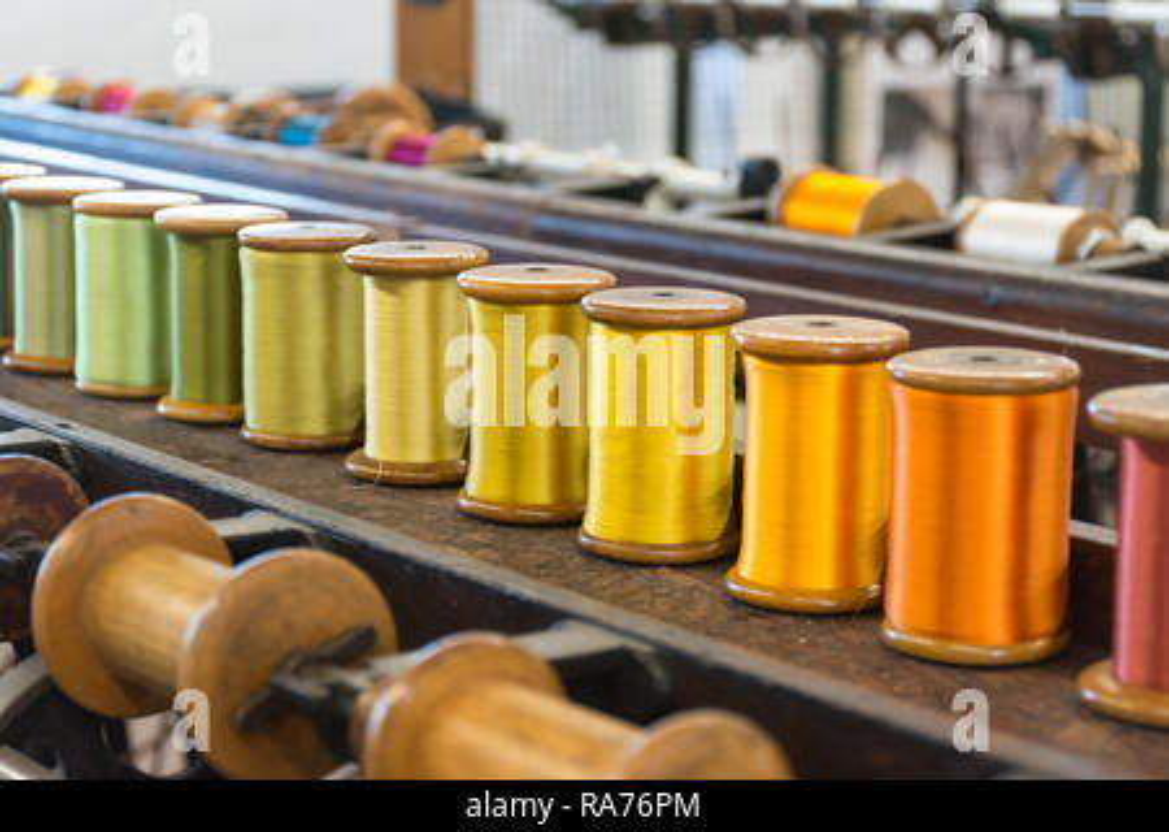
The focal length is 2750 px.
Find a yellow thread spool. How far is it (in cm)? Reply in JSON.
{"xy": [817, 461], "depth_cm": 88.4}
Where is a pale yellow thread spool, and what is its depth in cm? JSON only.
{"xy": [661, 425], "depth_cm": 92.4}
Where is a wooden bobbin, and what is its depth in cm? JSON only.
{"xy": [536, 729], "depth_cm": 73.6}
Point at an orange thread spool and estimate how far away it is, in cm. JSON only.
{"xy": [980, 505], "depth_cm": 84.2}
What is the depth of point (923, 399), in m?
0.842
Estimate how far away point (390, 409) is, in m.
1.024
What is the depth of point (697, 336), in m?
0.918
